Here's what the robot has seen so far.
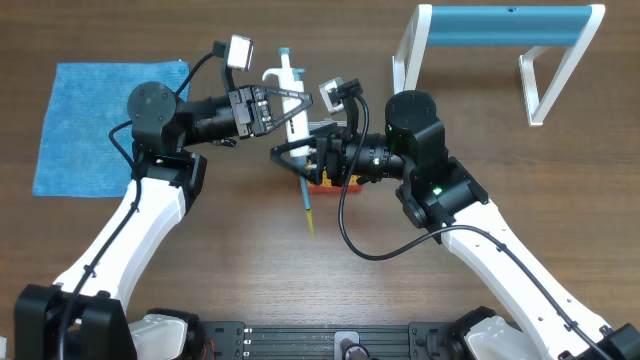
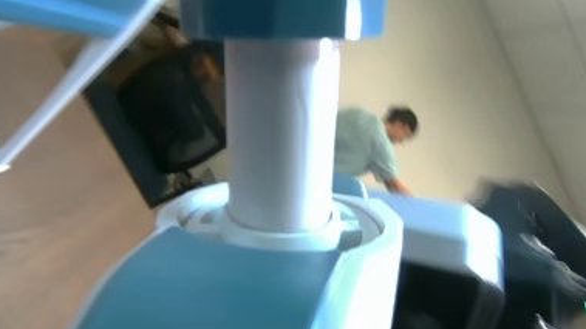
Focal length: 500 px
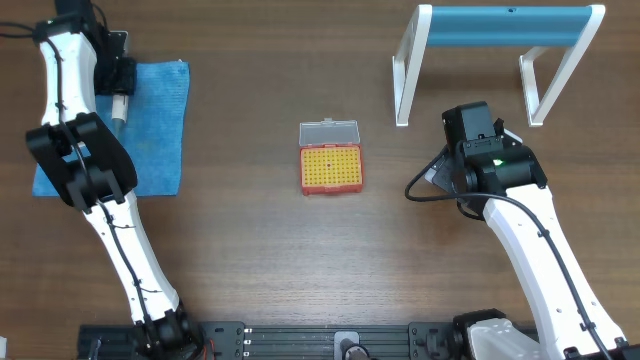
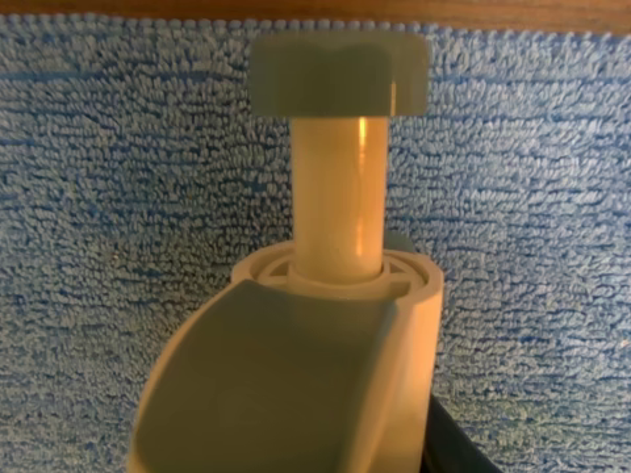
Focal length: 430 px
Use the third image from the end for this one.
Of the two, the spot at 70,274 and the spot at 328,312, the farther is the spot at 70,274.
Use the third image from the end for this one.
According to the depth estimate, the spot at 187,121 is 156.6 centimetres from the camera.
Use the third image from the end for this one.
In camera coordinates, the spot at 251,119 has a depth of 7.7 centimetres.
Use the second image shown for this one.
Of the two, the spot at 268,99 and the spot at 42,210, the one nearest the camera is the spot at 268,99.
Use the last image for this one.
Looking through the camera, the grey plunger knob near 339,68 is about 6.4 centimetres away.
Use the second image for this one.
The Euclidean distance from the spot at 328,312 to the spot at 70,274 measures 62.1 centimetres.
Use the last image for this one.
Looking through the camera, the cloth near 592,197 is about 9.4 centimetres away.
